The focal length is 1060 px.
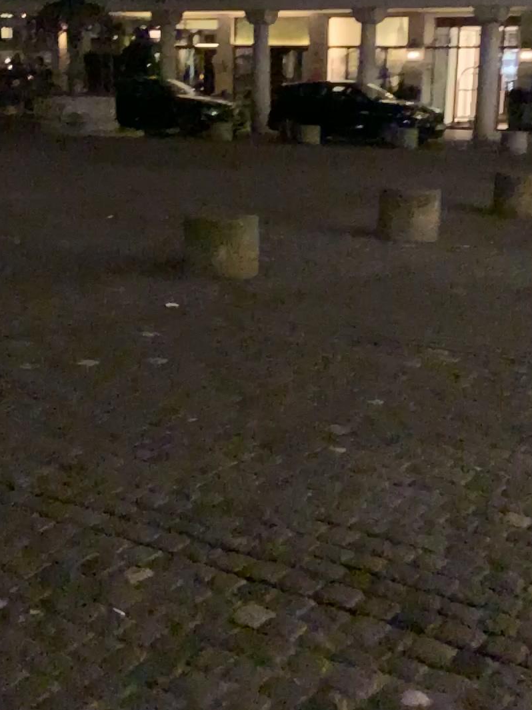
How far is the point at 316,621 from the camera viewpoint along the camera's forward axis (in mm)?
2533

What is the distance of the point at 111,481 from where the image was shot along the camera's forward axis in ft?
11.1

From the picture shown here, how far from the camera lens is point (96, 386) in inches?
175

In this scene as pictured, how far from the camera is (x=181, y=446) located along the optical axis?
3720 millimetres

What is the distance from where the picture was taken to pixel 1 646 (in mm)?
2419

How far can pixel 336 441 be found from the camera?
12.4ft

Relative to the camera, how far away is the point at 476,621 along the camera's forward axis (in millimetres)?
2539

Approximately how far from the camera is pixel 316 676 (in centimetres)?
230

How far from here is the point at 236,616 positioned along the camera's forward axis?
8.37 feet
